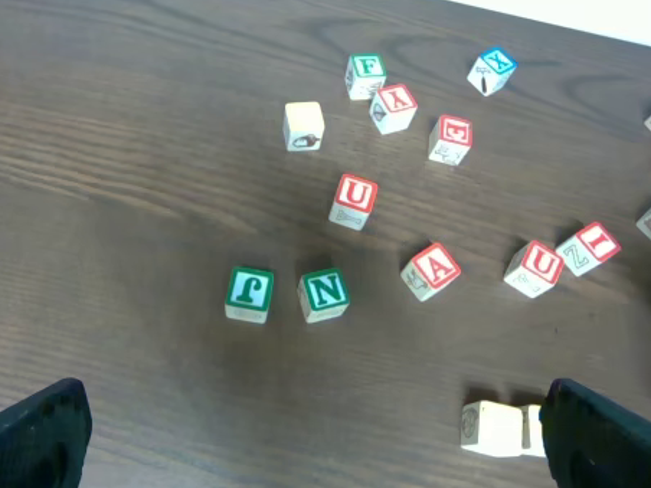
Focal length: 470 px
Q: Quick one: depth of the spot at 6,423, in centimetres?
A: ~7.2cm.
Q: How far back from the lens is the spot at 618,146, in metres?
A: ~0.490m.
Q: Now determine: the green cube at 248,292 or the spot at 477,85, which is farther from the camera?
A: The spot at 477,85.
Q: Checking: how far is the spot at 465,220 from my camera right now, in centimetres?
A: ~41.9cm.
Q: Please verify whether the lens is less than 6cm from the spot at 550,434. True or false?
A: False.
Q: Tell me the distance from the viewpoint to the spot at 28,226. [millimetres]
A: ~353mm.
